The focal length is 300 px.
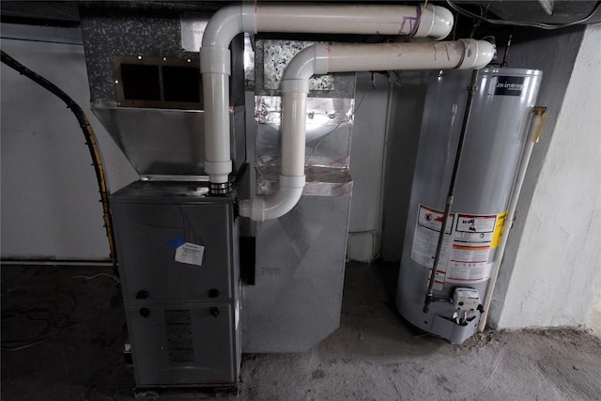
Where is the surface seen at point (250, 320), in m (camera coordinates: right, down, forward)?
(-0.25, 0.61, 1.53)

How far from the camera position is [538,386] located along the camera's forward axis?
4.99 ft

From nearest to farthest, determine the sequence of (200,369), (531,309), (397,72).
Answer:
(200,369) < (531,309) < (397,72)

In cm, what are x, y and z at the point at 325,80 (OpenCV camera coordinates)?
(11, -51, 128)

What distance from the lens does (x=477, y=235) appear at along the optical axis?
156 centimetres

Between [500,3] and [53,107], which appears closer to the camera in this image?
[500,3]

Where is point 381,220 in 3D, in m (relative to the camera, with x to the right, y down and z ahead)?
(0.67, 0.16, 2.50)

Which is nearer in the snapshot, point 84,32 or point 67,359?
point 84,32

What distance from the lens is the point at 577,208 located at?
5.24 ft

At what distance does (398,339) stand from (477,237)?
753mm

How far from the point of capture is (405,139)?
7.62 feet

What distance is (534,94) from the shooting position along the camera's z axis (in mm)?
1387

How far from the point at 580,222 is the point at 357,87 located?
60.8 inches

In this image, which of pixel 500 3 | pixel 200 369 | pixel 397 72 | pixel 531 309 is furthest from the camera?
pixel 397 72

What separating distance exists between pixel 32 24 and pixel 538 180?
9.62ft

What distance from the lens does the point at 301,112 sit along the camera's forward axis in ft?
3.67

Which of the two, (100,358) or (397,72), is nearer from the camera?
(100,358)

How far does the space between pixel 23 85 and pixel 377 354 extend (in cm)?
283

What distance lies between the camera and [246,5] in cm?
105

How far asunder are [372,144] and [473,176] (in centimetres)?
94

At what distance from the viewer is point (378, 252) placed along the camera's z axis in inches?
103

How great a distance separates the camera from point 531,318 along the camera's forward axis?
1.82 m

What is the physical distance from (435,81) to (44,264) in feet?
9.92
